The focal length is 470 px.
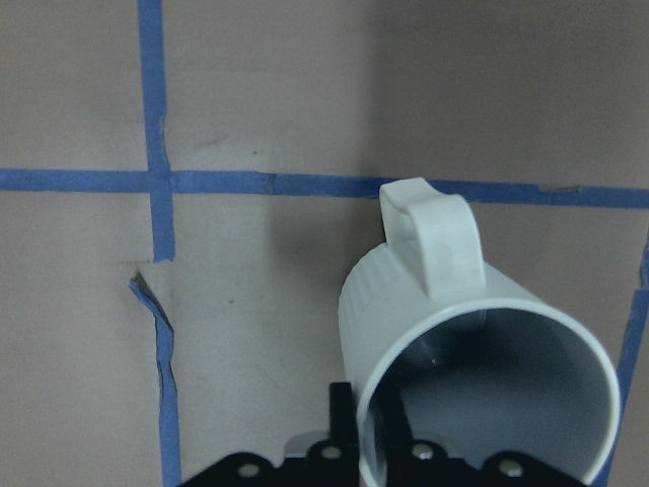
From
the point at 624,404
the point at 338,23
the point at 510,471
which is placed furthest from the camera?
the point at 624,404

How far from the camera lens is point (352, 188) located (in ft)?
0.716

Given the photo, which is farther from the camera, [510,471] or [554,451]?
[554,451]

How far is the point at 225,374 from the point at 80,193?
4.37 inches

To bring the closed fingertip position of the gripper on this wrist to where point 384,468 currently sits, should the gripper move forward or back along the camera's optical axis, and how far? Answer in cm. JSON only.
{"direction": "back", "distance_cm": 2.5}

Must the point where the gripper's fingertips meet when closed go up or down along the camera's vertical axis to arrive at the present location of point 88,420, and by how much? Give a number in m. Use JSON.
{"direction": "down", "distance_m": 0.033}

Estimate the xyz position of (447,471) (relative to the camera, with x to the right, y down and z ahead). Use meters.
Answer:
(0.027, 0.051, 0.106)

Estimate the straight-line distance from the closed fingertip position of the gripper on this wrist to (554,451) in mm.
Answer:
69

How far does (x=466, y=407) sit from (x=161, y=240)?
6.16 inches

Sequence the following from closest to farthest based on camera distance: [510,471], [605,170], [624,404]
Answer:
[510,471] → [605,170] → [624,404]

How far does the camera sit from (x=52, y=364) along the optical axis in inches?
9.18

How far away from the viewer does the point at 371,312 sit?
0.550 feet

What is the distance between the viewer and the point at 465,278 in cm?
14.0

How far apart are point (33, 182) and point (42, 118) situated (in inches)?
1.13

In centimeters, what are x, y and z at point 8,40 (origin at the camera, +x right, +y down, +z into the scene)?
(-13.3, -8.5, 19.4)

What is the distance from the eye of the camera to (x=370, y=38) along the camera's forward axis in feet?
0.662

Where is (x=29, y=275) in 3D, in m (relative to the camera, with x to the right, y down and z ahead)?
(-0.140, 0.014, 0.221)

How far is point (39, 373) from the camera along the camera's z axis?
0.768ft

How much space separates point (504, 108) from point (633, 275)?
11.0 centimetres

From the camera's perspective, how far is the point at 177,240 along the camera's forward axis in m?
0.220

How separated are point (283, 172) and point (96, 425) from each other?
0.536ft

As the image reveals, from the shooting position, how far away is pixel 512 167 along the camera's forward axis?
0.220m

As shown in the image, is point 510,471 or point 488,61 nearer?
point 510,471

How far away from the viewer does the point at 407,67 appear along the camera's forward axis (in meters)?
0.206

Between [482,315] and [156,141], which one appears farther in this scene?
[482,315]

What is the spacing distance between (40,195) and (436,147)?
0.181 metres

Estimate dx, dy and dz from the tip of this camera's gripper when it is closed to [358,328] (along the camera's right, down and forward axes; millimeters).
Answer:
(-1, -27, 11)
